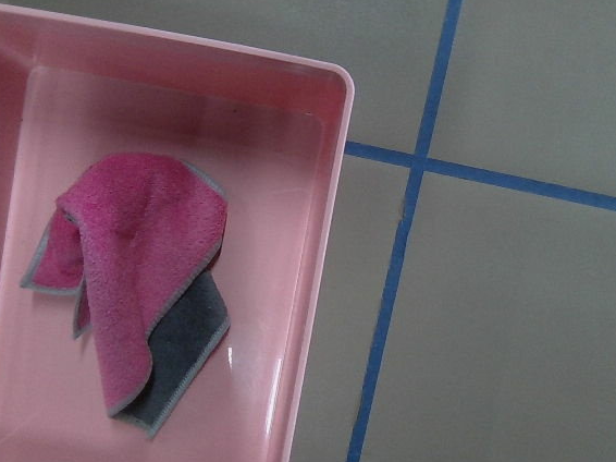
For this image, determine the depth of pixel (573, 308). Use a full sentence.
In this image, the depth of pixel (573, 308) is roughly 38.5 cm.
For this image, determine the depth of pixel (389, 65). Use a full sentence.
In this image, the depth of pixel (389, 65) is roughly 37.4 cm.
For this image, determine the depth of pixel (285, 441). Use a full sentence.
In this image, the depth of pixel (285, 441) is roughly 28.7 cm.
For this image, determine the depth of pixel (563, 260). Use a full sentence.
In this image, the depth of pixel (563, 260) is roughly 38.3 cm.
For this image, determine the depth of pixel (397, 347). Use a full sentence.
In this image, the depth of pixel (397, 347) is roughly 38.5 cm.
